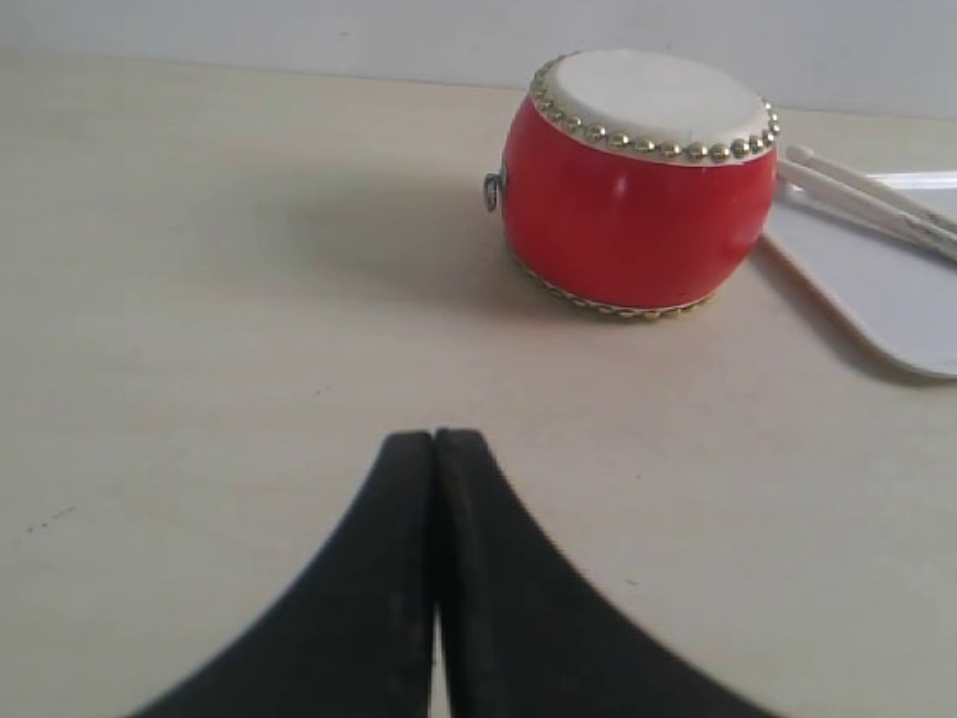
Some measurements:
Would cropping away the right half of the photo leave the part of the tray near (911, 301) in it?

no

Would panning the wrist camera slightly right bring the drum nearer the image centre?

yes

